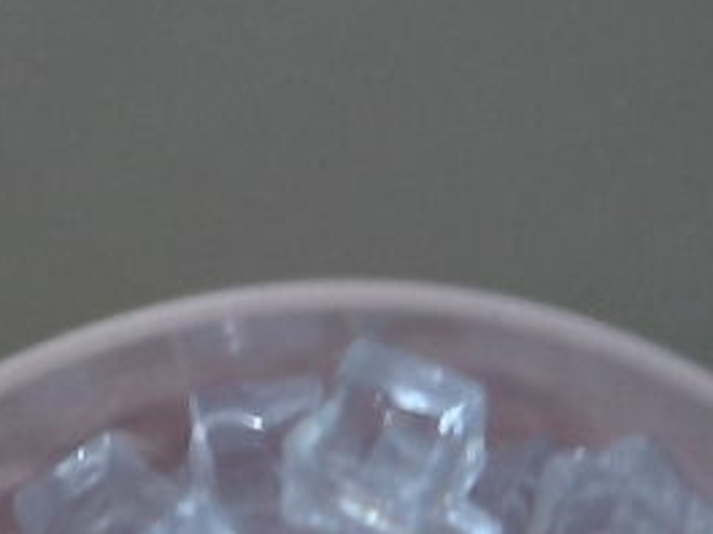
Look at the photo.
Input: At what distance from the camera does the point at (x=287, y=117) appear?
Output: The camera is 0.259 metres from the point at (x=287, y=117).
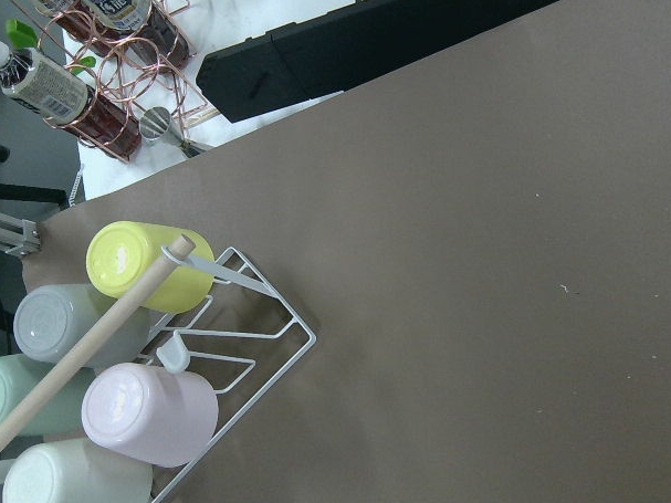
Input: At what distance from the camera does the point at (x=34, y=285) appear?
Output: The camera is 0.576 metres from the point at (x=34, y=285).
